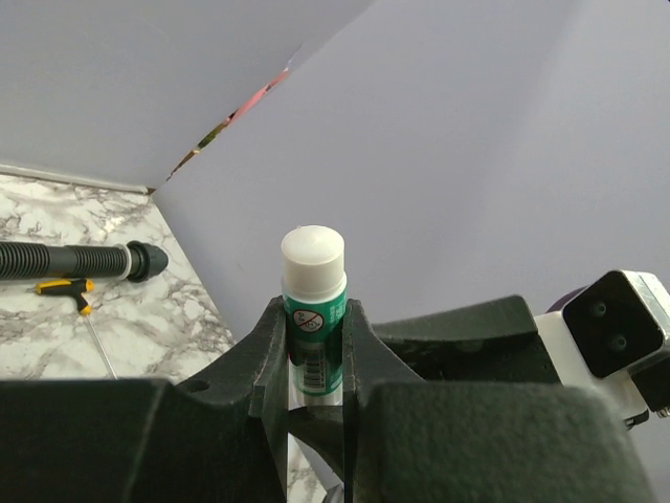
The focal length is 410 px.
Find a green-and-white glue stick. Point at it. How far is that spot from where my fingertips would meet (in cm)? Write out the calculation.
Where the fingertips would meet: pixel (319, 308), depth ~ 14.9 cm
Green-and-white glue stick: pixel (312, 275), depth ~ 11.3 cm
Ahead = object depth - fingertip depth = 11.3 - 14.9 = -3.6 cm
Right of the fingertips ~ 0.0 cm
Down from the fingertips ~ -1.4 cm
Distance = sqrt(ahead**2 + right**2 + down**2) = sqrt((-3.6)**2 + 0.0**2 + (-1.4)**2) = 3.9 cm
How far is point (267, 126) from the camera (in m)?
0.847
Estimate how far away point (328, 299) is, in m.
0.120
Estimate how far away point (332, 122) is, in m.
0.802
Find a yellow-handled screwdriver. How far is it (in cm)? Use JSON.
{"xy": [66, 288], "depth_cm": 55.5}
